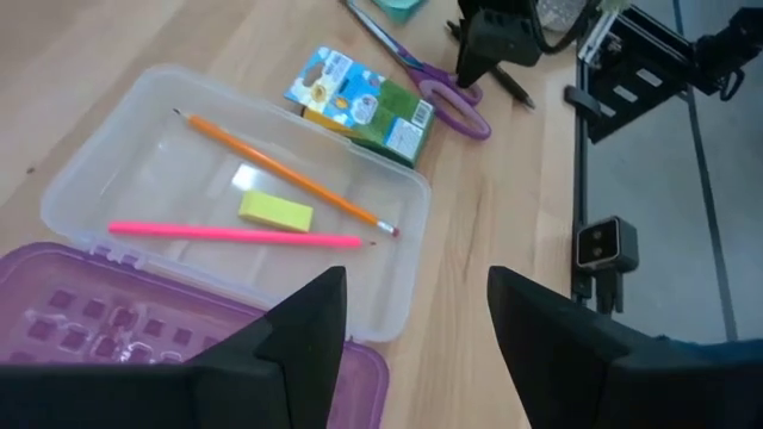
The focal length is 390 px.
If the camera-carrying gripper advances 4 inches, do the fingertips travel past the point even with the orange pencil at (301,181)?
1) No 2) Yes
1) No
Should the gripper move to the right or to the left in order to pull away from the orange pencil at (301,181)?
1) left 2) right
2) right
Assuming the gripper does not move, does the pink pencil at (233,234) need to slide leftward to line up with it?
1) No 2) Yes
1) No
